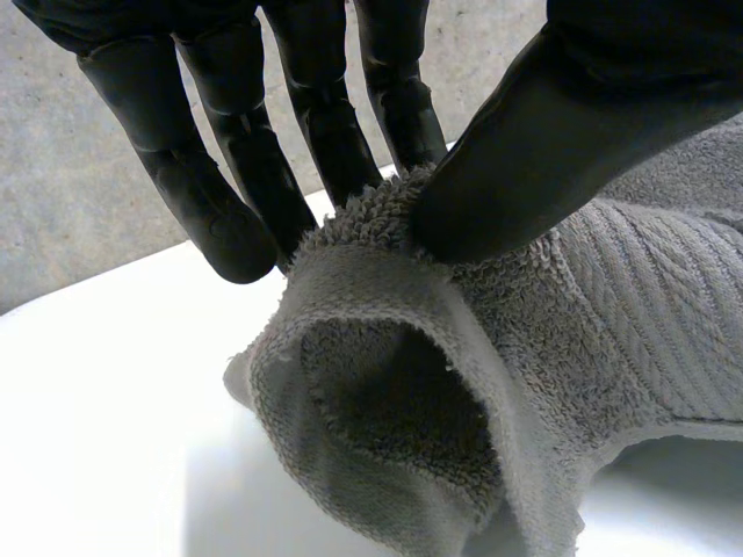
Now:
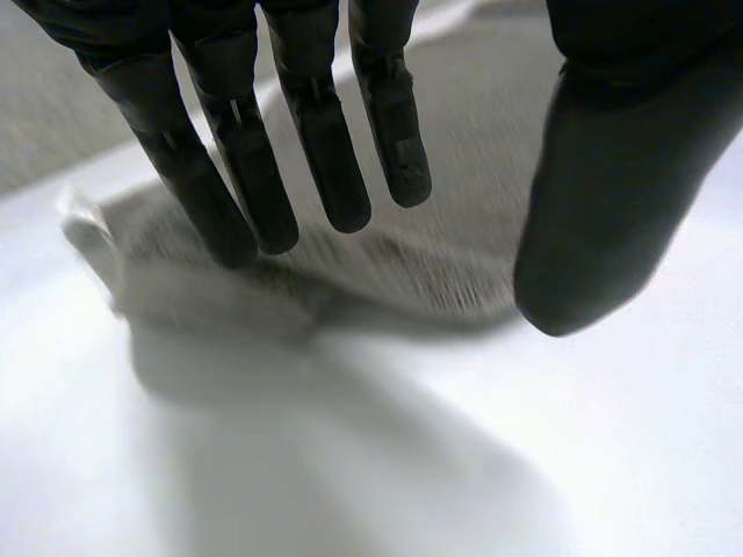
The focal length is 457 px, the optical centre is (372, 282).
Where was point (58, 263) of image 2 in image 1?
[199, 333]
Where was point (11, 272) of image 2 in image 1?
[155, 333]
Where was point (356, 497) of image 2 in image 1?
out of view
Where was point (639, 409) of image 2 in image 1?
out of view
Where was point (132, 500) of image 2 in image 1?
out of view
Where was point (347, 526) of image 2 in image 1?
out of view
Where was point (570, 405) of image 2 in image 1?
out of view
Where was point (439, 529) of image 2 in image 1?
out of view
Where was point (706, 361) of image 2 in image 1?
out of view
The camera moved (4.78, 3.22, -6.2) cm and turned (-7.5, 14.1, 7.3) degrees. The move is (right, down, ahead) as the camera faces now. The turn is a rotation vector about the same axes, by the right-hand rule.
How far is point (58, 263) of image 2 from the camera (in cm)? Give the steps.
In image 1: (199, 333)
Lens distortion: small
Without the rotation = (199, 333) rotated by (7.5, -14.1, -7.3) degrees = (62, 308)
Parallax in y = 308 - 263 = 45 px
Pixels from centre = 308 - 282 = 26 px
Depth = (focal length * move down - pixels from centre * move ahead) / parallax = (457 * 3.22 - 26 * (-6.2)) / 45 = (1471.54 - (-161.2)) / 45 = 1632.74 / 45 = 36.3 cm
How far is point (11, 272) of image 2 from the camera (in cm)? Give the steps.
In image 1: (155, 333)
Lens distortion: small
Without the rotation = (155, 333) rotated by (7.5, -14.1, -7.3) degrees = (5, 316)
Parallax in y = 316 - 272 = 44 px
Pixels from centre = 316 - 282 = 34 px
Depth = (focal length * move down - pixels from centre * move ahead) / parallax = (457 * 3.22 - 34 * (-6.2)) / 44 = (1471.54 - (-210.8)) / 44 = 1682.34 / 44 = 38.2 cm
